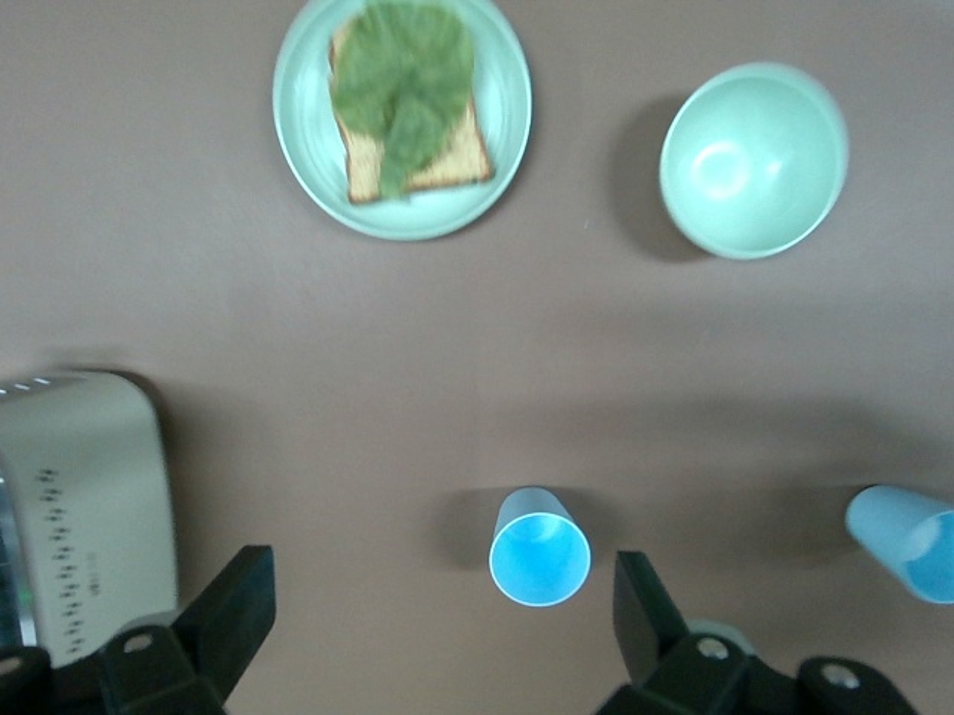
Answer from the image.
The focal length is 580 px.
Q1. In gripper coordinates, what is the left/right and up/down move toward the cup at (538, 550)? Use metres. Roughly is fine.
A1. right 0.06; down 0.13

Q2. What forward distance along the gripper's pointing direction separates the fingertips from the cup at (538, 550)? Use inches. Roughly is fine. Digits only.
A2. 13

